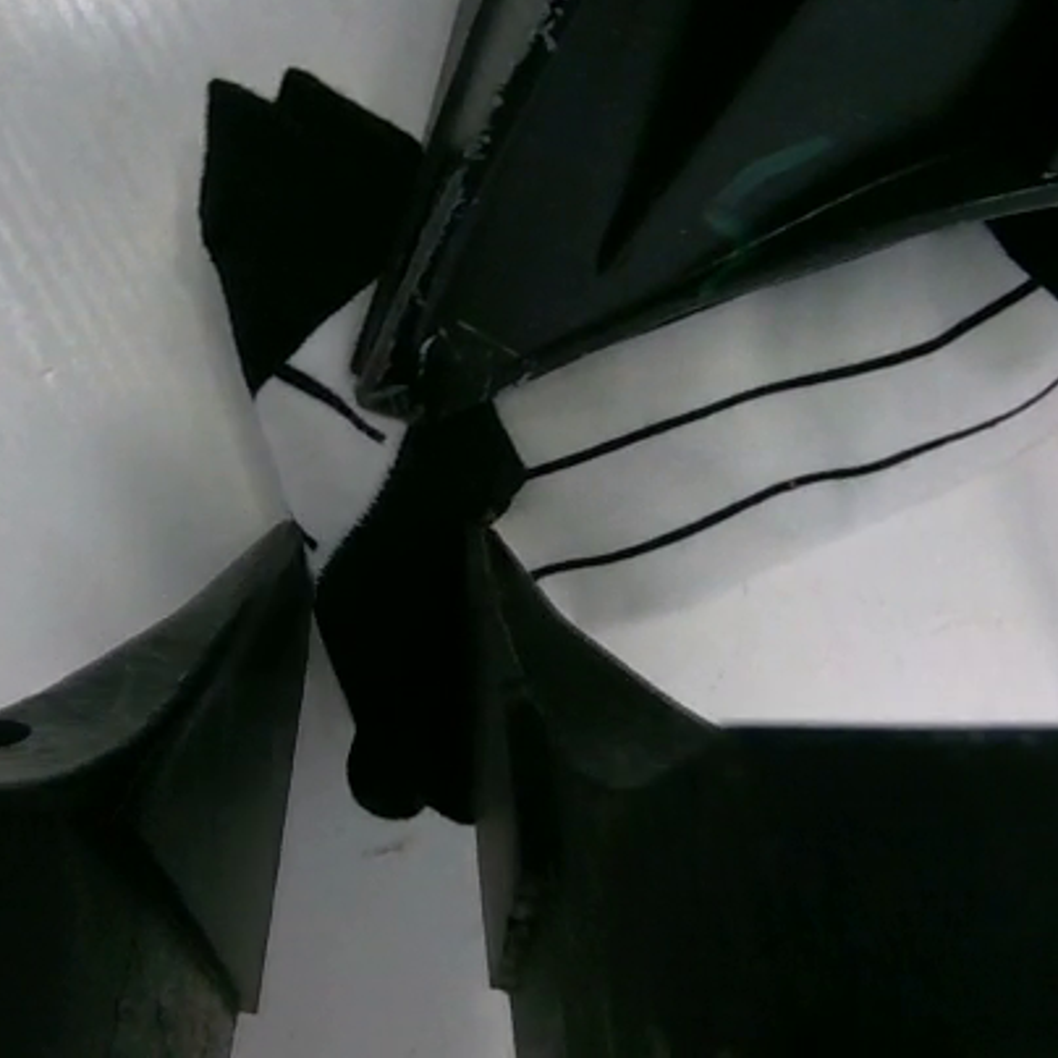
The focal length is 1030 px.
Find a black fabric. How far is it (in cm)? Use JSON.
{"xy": [307, 182], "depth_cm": 14.8}
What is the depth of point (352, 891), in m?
0.16
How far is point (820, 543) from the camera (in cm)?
17.9
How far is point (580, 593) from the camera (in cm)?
16.6
